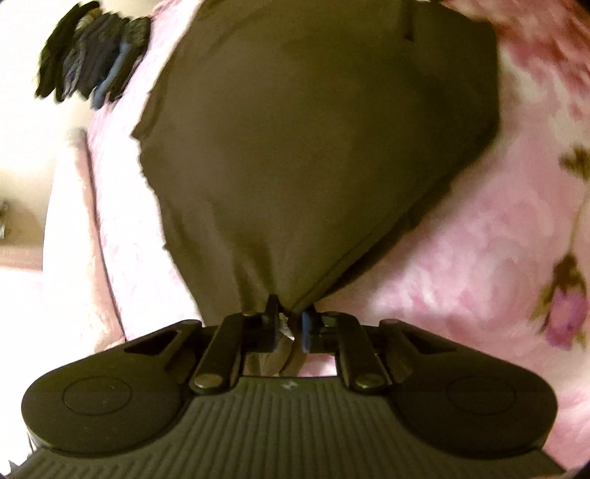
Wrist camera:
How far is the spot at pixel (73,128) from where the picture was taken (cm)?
The spot at pixel (73,128) is at a depth of 87.3 cm.
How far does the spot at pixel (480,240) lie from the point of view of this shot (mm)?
The camera sees the spot at pixel (480,240) at a depth of 123 mm.
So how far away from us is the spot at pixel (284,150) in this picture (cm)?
The distance from the camera to the spot at pixel (284,150) is 17.5 cm.
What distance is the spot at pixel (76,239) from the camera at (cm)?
The spot at pixel (76,239) sits 50.3 cm from the camera.
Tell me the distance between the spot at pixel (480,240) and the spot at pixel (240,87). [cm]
As the crow flies, the spot at pixel (480,240) to the spot at pixel (240,87) is 21.3 cm.
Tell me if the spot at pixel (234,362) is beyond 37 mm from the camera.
Yes
